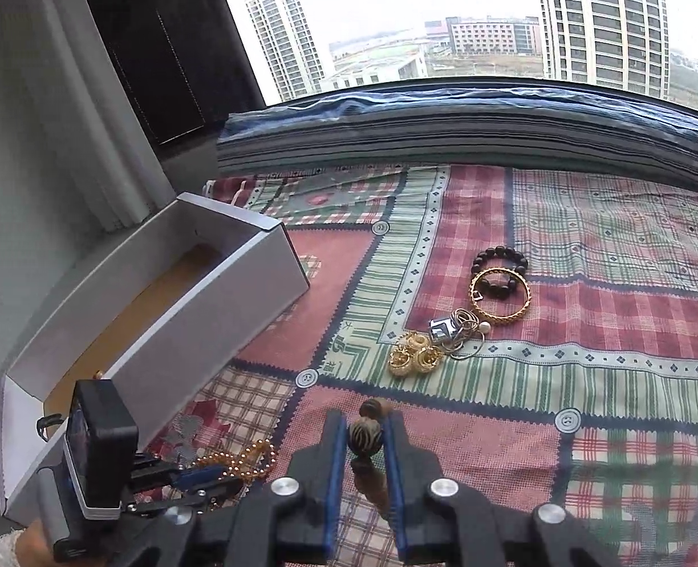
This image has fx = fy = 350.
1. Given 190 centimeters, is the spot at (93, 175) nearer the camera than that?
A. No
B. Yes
B
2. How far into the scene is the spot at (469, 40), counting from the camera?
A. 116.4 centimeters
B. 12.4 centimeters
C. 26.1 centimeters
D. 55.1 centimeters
D
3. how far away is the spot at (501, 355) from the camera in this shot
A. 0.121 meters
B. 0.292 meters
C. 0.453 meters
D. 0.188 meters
B
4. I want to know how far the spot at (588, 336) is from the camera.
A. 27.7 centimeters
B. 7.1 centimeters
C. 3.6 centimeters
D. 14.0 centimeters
A
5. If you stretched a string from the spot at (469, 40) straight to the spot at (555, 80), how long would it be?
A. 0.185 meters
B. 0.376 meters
A
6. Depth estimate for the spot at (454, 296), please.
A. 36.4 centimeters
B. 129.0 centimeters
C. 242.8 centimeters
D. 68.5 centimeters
A
